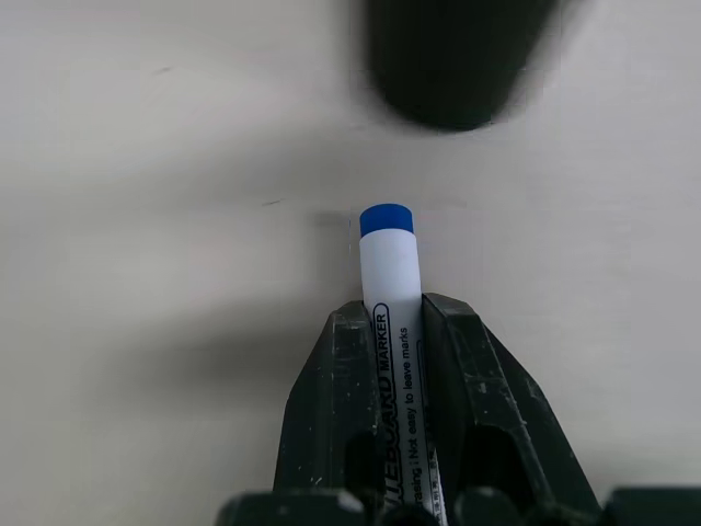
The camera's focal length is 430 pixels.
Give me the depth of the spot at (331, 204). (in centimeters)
12.6
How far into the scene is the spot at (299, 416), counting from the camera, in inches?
2.5
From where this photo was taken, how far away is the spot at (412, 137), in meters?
0.136
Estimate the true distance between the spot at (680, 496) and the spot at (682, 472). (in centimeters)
6.7
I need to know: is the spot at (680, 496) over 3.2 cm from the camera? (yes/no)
Yes
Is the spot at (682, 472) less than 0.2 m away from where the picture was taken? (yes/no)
Yes
